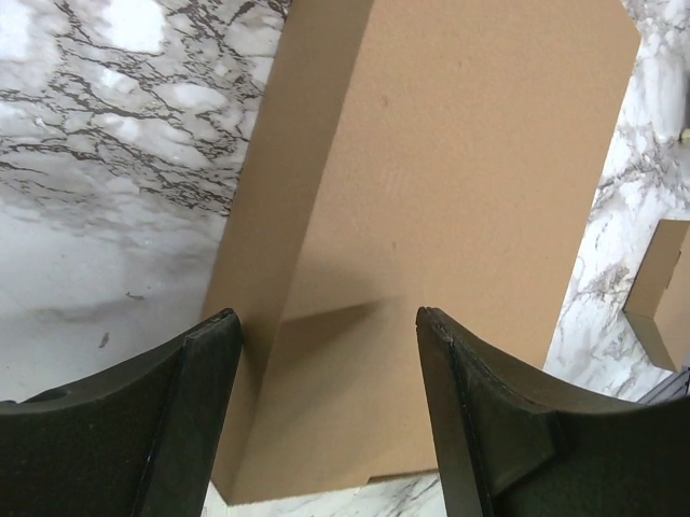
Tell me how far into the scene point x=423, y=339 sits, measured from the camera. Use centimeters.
14.2
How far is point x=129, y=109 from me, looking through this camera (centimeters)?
15.2
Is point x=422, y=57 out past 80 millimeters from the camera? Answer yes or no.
yes
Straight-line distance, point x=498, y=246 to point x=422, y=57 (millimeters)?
90
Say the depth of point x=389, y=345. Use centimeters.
16.4
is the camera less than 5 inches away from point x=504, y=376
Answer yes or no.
yes
